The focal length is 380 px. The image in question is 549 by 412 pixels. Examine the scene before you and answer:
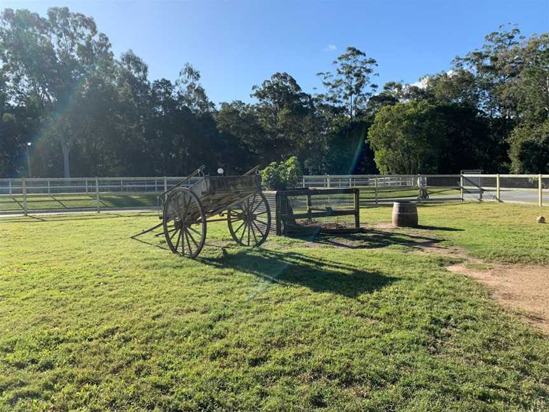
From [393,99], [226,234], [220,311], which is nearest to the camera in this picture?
[220,311]

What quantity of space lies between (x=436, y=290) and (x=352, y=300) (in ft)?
3.66

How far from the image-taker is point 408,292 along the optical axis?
14.9 feet

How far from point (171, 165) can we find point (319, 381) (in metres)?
45.4

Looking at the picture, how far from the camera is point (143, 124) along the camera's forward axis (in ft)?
141

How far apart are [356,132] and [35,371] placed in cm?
5078

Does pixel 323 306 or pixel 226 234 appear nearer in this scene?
pixel 323 306

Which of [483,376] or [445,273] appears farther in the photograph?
[445,273]

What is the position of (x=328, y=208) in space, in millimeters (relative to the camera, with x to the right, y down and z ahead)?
(1365, 72, 9453)

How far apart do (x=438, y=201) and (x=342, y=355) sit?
19.4 metres

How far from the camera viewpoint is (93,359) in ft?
10.1

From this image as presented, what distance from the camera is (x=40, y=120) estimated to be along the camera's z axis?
1497 inches

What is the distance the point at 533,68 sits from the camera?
125 feet

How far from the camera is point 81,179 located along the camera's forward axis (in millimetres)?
20031

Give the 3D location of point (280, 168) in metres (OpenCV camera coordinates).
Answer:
(0.16, -0.99, 10.02)

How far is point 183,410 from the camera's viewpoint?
2.46m

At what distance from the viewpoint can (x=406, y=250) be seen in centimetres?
721

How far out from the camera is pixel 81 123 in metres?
36.9

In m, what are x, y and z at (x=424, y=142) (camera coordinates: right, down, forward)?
(15.26, -6.49, 38.22)

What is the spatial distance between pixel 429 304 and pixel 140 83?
44445 mm

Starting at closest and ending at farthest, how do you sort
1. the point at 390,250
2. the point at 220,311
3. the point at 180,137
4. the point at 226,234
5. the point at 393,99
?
the point at 220,311 < the point at 390,250 < the point at 226,234 < the point at 180,137 < the point at 393,99

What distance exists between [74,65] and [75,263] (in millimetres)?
36324

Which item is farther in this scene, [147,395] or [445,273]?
[445,273]
